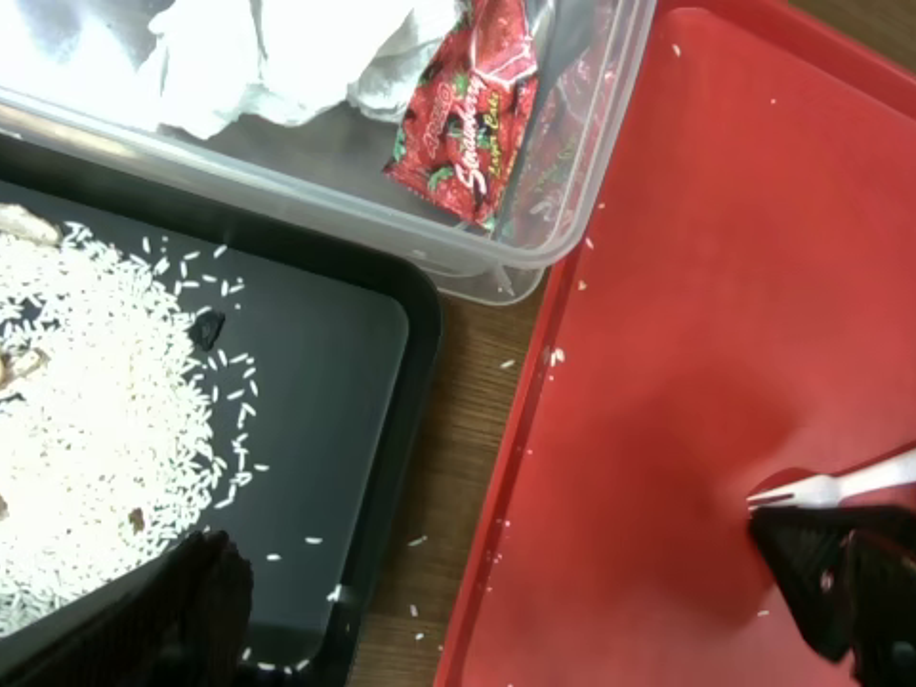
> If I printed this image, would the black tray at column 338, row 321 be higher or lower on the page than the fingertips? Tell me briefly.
The black tray at column 338, row 321 is higher in the image.
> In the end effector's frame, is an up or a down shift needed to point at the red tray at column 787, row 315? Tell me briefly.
The gripper should go down.
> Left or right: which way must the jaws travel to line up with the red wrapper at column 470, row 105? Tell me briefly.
Should be left.
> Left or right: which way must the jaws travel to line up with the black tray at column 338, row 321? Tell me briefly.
Should be left.
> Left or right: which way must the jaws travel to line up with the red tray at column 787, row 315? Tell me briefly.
Should be right.
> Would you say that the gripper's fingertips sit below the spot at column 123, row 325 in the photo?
Yes.
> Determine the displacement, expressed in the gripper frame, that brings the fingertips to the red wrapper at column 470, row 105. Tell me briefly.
Go 3.3 cm left, 4.7 cm up and 22.0 cm forward.
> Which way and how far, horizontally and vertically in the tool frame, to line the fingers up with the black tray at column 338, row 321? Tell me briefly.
You'd move 8.9 cm left and 3.6 cm down.
